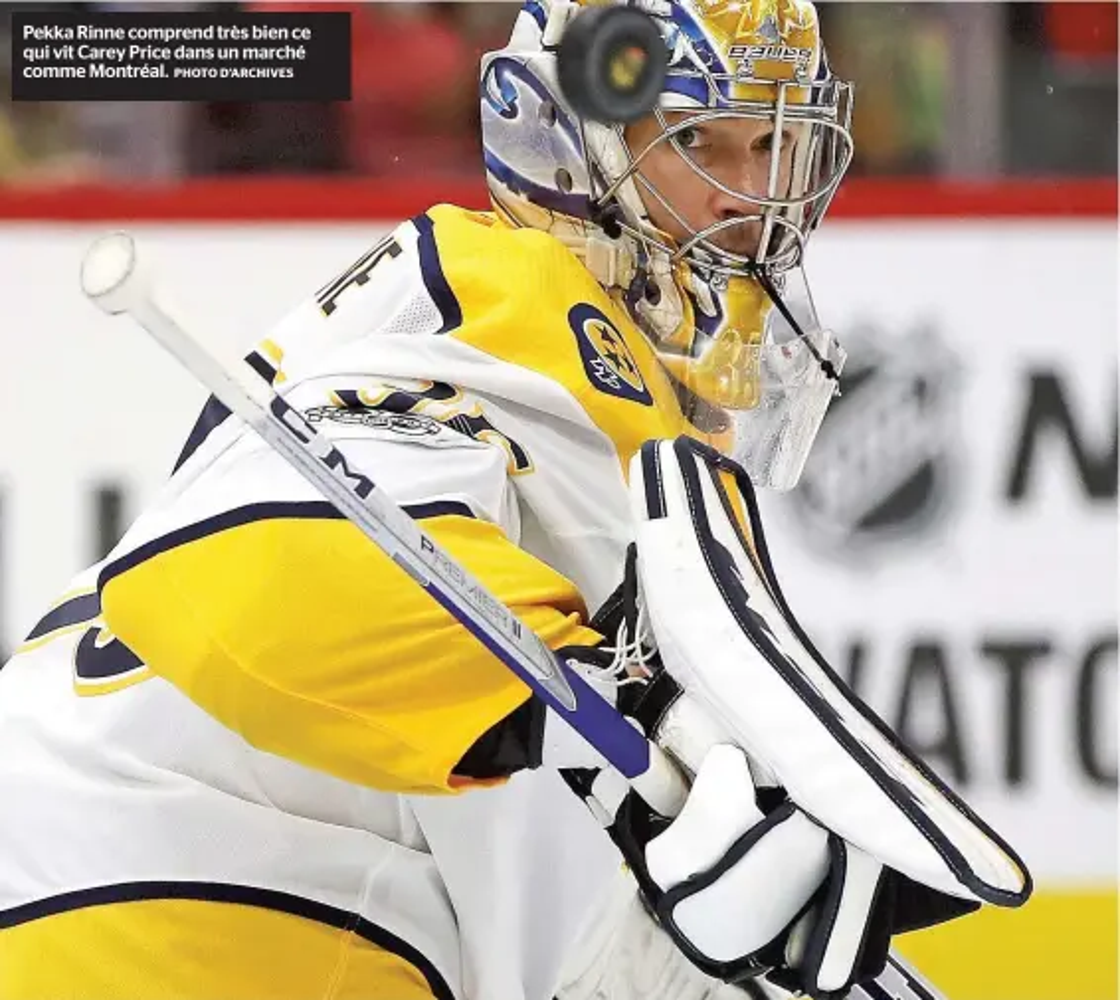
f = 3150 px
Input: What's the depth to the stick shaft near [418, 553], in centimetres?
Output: 231.3 cm
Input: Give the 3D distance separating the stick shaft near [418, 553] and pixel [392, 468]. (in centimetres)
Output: 14.3 cm
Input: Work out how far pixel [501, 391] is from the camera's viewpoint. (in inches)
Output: 101.4 in
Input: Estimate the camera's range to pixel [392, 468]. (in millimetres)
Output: 2439 mm
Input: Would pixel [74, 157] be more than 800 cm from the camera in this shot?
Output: No
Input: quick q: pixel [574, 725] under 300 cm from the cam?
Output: Yes
